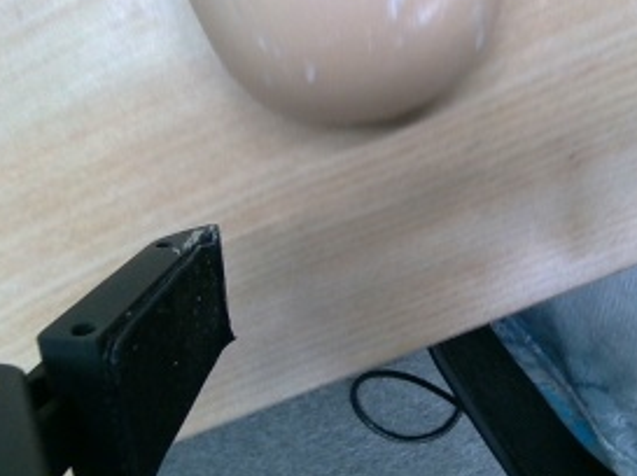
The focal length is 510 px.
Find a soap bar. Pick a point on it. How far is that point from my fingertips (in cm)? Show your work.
Where the fingertips would meet: at (437, 252), depth: about 11.2 cm
Soap bar: at (346, 38), depth: about 8.1 cm
Forward = object depth - fingertip depth = 8.1 - 11.2 = -3.1 cm
Right of the fingertips: about -1.7 cm
Down from the fingertips: about -3.5 cm
Straight-line distance = sqrt(forward^2 + right^2 + down^2) = sqrt((-3.1)^2 + (-1.7)^2 + (-3.5)^2) = 5.0 cm
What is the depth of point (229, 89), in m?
0.106
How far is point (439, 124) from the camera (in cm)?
10.8
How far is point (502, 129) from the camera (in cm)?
10.9
